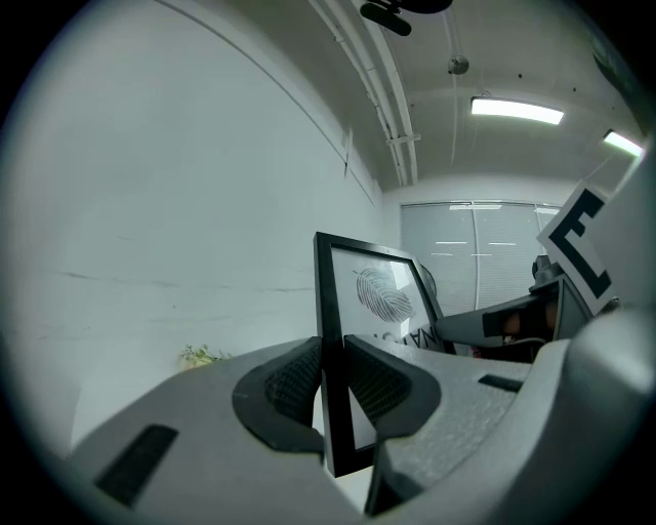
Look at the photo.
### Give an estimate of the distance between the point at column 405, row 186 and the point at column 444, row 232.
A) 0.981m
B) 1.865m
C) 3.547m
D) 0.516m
A

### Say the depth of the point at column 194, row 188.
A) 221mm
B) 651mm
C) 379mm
C

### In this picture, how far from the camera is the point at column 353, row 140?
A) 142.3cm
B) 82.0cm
A

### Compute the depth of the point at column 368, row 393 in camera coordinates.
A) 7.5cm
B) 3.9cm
A

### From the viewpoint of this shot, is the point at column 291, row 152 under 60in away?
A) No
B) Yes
B

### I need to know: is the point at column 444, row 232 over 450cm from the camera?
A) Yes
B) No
B

